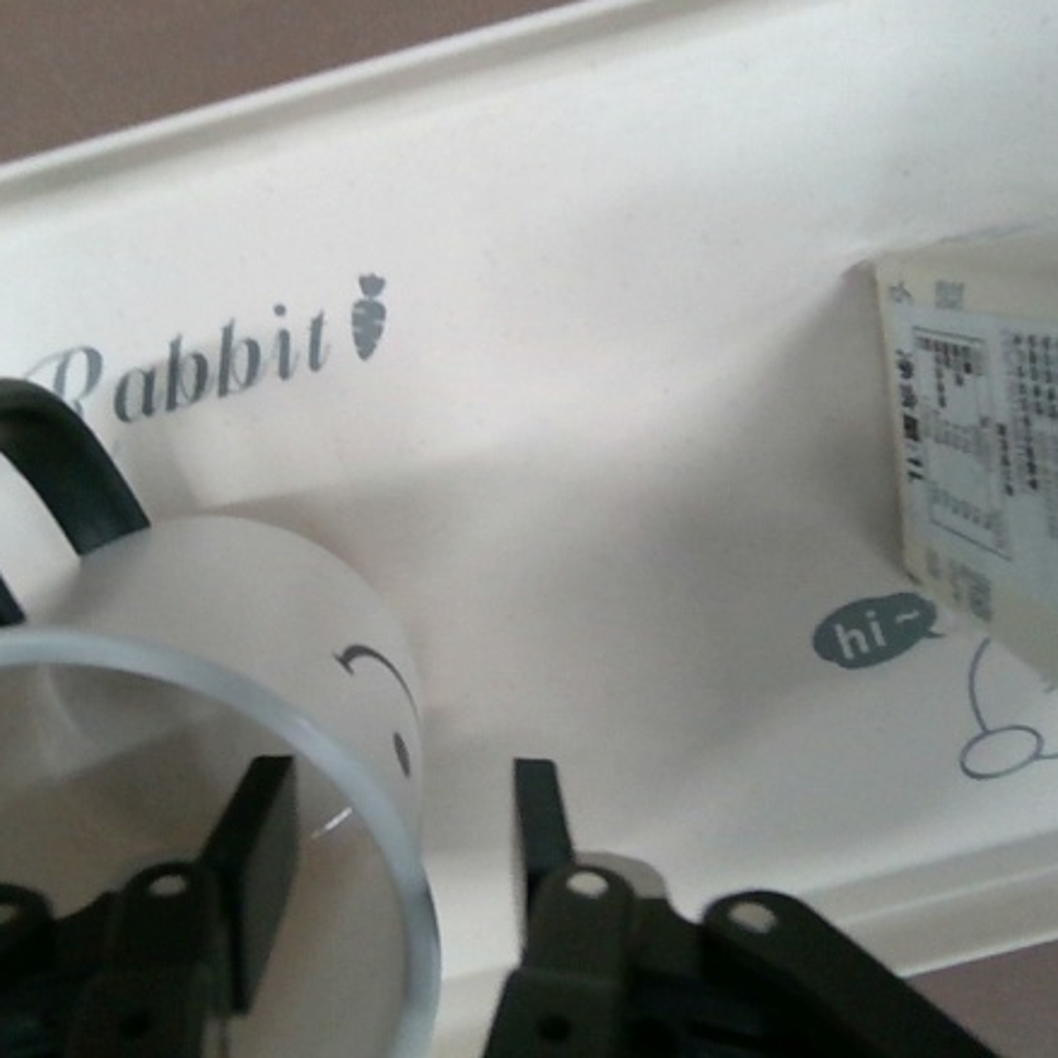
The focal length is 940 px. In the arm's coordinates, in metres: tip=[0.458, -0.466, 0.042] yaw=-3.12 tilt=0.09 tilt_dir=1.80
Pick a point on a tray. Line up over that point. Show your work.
Tray: at (490, 309)
Where the gripper would land: (399, 842)
Offset right in the picture ≈ 0.019 m
Offset up in the picture ≈ 0.093 m
Picture right, in the arm's axes = (cos(yaw), sin(yaw)) = (cos(-3.12), sin(-3.12)) = (-1.000, -0.022)
Picture up, in the arm's axes = (-sin(yaw), cos(yaw)) = (0.022, -1.000)
Move = offset right × picture right + offset up × picture up = 0.019 × (-1.000, -0.022) + 0.093 × (0.022, -1.000) = (-0.017, -0.093) m
Goal = tip + move = (0.458, -0.466) + (-0.017, -0.093) = (0.441, -0.559) m
Length of the move = √((-0.017)² + (-0.093)²) = 0.095 m
Already lined up (within 0.02 m)? 0.095 ≥ 0.02, so no
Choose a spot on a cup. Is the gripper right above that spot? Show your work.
Cup: at (61, 743)
Where the gripper would land: (399, 842)
Offset right in the picture ≈ -0.073 m
Offset up in the picture ≈ 0.006 m
Picture right, in the arm's axes = (cos(yaw), sin(yaw)) = (cos(-3.12), sin(-3.12)) = (-1.000, -0.022)
Picture up, in the arm's axes = (-sin(yaw), cos(yaw)) = (0.022, -1.000)
Move = offset right × picture right + offset up × picture up = -0.073 × (-1.000, -0.022) + 0.006 × (0.022, -1.000) = (0.073, -0.004) m
Goal = tip + move = (0.458, -0.466) + (0.073, -0.004) = (0.531, -0.470) m
Length of the move = √(0.073² + (-0.004)²) = 0.073 m
Lined up (within 0.02 m)? 0.073 ≥ 0.02, so no
